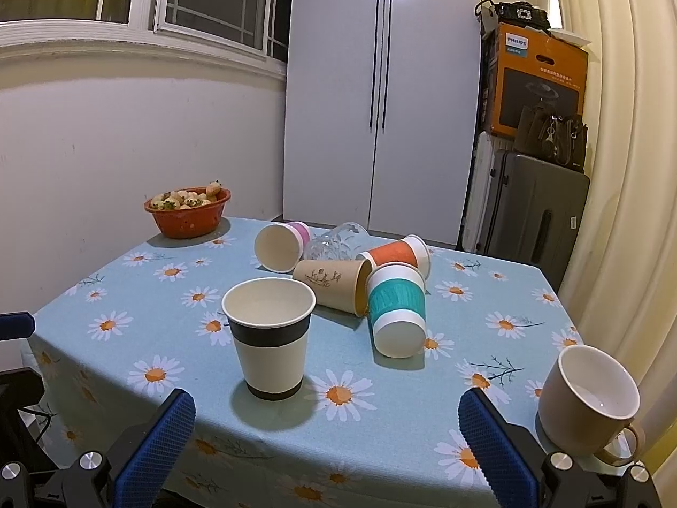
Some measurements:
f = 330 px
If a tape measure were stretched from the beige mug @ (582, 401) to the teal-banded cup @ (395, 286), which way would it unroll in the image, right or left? Left.
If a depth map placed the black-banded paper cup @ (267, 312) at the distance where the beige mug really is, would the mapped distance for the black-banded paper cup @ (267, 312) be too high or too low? Too low.
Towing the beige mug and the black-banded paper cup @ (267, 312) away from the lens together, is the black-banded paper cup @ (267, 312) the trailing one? No.
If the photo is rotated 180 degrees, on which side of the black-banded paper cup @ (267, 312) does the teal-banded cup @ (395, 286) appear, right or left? Left.
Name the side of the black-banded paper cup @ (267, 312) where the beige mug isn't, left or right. Left.
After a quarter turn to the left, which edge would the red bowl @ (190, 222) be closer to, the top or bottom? Bottom.
